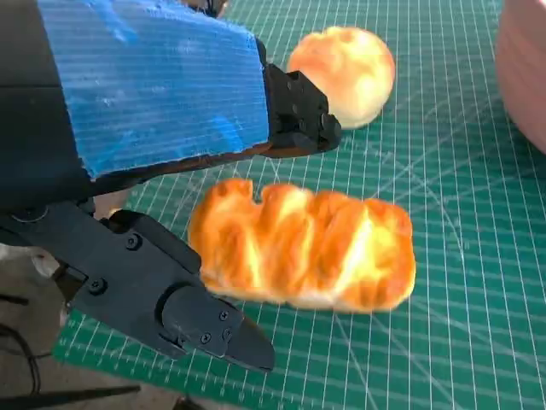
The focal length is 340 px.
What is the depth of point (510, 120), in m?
0.238
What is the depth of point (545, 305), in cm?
17.1
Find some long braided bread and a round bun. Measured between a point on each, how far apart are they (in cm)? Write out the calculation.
Long braided bread: pixel (307, 246), depth ~ 15.3 cm
Round bun: pixel (345, 72), depth ~ 21.6 cm
Gap in the image plane ~ 11.0 cm
Depth gap = 21.6 - 15.3 = 6.3 cm
Total distance = sqrt(gap in the image plane**2 + depth gap**2) = sqrt(11.0**2 + 6.3**2) = 12.7 cm
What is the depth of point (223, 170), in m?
0.236
